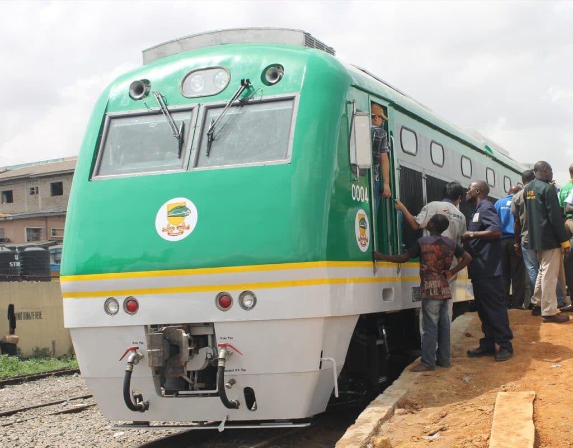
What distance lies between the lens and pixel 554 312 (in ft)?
27.6

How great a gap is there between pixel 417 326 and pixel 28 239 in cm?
3191

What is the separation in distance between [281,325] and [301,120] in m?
1.73

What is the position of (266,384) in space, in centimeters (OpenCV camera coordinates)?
(-16, 131, 600)

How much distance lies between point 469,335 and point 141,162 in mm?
4660

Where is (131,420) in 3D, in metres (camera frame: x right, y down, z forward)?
(-1.36, 1.73, 6.47)

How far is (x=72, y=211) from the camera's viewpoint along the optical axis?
658 centimetres

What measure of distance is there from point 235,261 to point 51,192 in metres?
40.8

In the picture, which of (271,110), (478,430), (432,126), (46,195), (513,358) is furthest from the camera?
(46,195)

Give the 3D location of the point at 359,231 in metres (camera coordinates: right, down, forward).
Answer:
(0.65, 0.06, 6.56)

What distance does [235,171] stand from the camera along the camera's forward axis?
6.12 metres

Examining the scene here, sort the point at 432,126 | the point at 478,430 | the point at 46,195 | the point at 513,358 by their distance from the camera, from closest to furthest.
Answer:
the point at 478,430 → the point at 513,358 → the point at 432,126 → the point at 46,195

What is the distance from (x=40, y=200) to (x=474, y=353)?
4073 centimetres

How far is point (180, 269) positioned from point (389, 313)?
2.76 metres

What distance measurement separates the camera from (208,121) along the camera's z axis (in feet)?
21.3

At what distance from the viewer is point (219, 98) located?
655 centimetres

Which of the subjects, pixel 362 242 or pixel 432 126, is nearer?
pixel 362 242

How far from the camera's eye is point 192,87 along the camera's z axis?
22.0 ft

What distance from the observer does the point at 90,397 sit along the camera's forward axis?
11.1 metres

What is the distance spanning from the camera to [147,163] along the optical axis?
21.5 feet

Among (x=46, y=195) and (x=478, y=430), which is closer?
(x=478, y=430)

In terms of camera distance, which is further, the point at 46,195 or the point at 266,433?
the point at 46,195

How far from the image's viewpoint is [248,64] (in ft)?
21.7
